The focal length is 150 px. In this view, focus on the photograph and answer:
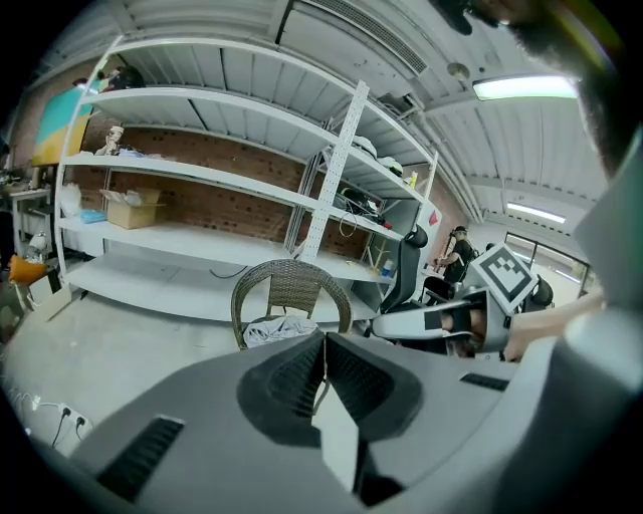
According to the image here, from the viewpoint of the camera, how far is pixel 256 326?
57.0 centimetres

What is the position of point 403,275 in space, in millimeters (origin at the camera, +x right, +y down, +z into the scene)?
(642, 125, 1097)

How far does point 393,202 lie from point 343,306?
4.878 feet

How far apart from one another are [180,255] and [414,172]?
239.6 cm

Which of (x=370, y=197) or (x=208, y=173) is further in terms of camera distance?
(x=370, y=197)

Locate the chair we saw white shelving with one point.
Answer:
(202,178)

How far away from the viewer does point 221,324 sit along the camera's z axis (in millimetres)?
988

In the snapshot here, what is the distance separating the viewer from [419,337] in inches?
4.94

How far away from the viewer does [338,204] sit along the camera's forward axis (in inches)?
47.55

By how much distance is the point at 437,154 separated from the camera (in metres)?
1.126

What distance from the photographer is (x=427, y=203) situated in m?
1.345

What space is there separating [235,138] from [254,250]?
3.264 feet

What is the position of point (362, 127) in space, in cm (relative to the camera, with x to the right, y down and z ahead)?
(36.9, -117.9, 108.2)

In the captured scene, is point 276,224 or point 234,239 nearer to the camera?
point 234,239

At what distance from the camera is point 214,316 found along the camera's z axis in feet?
2.780

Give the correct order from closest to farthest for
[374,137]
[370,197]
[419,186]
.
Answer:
[374,137] < [419,186] < [370,197]

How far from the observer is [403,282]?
1.100 meters

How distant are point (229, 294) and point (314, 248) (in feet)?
2.595
